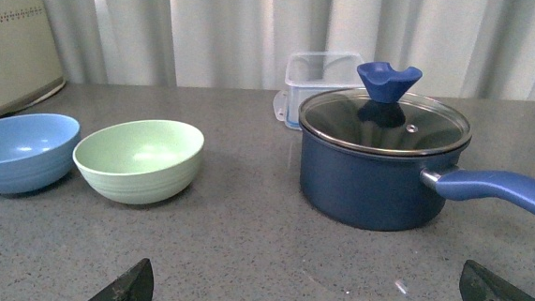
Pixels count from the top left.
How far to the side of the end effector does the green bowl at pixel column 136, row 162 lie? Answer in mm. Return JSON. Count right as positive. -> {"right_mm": -172}
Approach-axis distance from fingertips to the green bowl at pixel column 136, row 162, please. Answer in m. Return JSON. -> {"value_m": 0.332}
